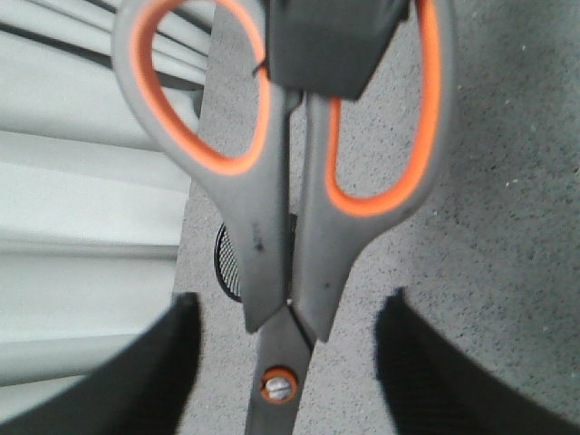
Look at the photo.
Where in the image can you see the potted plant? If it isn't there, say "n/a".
n/a

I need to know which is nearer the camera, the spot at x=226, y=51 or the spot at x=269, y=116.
The spot at x=269, y=116 sits closer.

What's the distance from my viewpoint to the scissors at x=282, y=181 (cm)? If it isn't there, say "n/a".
The scissors at x=282, y=181 sit about 9.4 centimetres away.

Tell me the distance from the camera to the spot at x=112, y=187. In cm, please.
52.7 centimetres, roughly.

